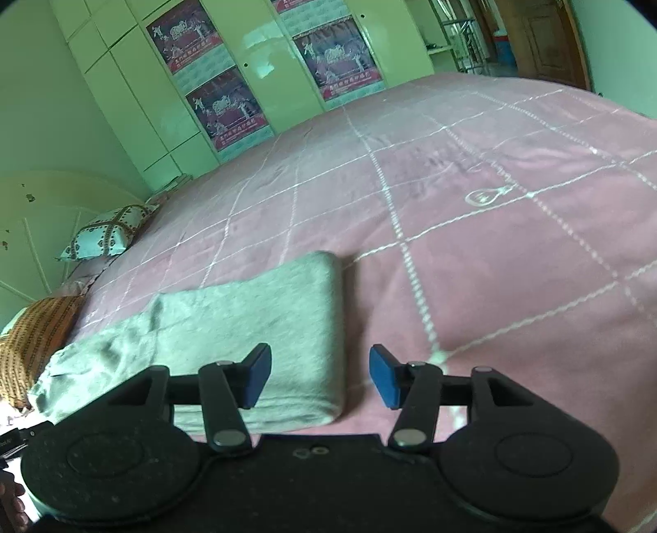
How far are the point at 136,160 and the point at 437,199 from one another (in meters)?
2.095

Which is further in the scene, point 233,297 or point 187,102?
point 187,102

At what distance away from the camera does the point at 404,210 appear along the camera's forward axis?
1.095 ft

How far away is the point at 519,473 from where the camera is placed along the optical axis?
4.0cm

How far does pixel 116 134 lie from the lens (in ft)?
5.148

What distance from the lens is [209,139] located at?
1694 millimetres

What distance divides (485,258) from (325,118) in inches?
40.31

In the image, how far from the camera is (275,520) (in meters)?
0.037

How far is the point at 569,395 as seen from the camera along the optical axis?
0.389 feet

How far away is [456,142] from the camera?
414 millimetres

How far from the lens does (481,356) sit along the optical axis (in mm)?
166

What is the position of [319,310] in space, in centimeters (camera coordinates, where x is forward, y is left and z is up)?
(25.5, 0.4, -2.7)

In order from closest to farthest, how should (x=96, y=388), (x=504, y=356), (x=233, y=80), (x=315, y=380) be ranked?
(x=504, y=356) → (x=315, y=380) → (x=96, y=388) → (x=233, y=80)

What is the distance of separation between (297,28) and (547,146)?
1665 millimetres

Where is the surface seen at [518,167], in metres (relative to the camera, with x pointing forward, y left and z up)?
(0.294, -0.229, 0.131)

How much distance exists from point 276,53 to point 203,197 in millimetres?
1156

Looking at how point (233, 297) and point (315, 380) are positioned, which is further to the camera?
point (233, 297)

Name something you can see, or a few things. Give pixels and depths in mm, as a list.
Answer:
- pink quilted bed cover [513, 254]: 213 mm
- purple-and-red posters [230, 111]: 1600 mm
- grey-green soft knit pants [246, 328]: 285 mm
- pale green glossy wardrobe [136, 90]: 1413 mm
